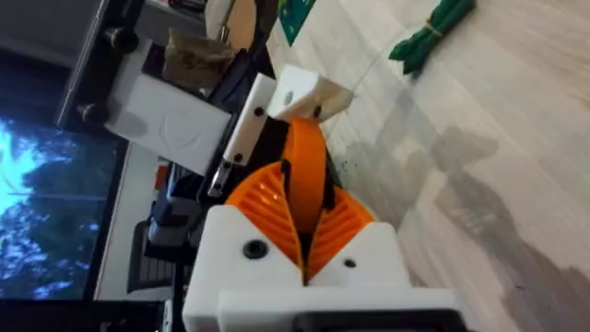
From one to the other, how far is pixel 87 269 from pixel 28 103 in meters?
1.496

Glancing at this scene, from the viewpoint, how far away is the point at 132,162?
336.5cm

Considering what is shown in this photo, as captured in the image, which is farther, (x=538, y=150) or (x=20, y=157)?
(x=20, y=157)

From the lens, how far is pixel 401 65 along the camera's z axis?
1.320 ft

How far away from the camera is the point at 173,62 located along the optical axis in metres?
1.377

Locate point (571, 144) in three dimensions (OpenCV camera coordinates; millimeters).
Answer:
(187, -11, 231)

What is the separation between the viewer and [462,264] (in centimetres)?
28.3

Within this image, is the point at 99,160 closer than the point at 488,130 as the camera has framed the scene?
No

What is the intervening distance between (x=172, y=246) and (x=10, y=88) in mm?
3067

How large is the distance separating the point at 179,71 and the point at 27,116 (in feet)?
7.531

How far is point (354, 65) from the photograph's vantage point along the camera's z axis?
0.493m

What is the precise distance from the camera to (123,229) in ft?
10.378

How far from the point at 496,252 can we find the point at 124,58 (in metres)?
0.327

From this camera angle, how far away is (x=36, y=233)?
2.905 m

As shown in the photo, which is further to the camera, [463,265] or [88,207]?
[88,207]

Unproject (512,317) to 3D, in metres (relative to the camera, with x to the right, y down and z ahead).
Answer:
(0.153, 0.112, 0.241)

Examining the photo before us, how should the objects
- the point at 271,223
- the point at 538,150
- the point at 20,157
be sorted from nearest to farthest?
the point at 271,223, the point at 538,150, the point at 20,157

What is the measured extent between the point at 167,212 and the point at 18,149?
339.2cm

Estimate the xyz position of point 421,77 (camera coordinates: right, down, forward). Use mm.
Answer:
(134, -91, 369)

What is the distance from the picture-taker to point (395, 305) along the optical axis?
0.354 ft

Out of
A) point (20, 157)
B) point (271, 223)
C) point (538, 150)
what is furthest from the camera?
point (20, 157)

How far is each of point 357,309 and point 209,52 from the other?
4.819 ft

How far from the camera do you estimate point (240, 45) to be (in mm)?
1521
